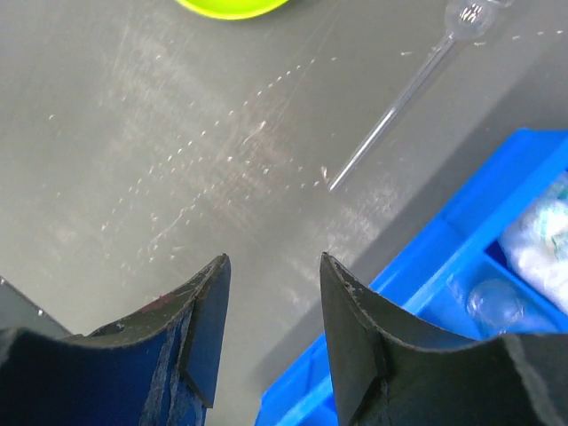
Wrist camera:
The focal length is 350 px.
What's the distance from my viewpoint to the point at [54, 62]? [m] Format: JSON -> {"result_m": 0.304}
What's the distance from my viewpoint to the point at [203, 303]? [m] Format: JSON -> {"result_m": 0.094}
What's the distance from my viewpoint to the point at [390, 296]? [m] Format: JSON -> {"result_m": 0.243}
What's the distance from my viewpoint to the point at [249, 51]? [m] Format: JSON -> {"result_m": 0.273}
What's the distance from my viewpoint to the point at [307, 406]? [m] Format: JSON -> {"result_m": 0.245}
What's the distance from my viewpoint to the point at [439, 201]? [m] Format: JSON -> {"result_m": 0.276}
